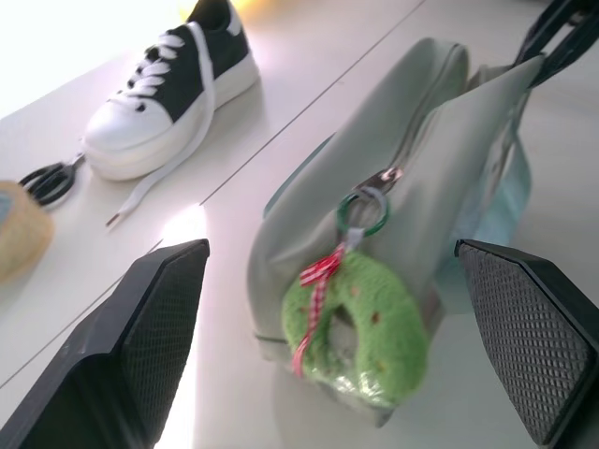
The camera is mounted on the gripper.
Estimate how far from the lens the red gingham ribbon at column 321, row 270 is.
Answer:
0.15 m.
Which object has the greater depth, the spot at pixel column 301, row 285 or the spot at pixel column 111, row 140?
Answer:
The spot at pixel column 111, row 140.
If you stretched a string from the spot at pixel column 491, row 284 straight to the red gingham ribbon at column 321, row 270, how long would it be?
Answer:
0.07 m.
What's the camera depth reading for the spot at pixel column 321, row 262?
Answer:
0.15 m.
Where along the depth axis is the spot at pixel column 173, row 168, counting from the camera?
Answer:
0.41 m.
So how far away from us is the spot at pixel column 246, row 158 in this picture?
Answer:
0.41 m.
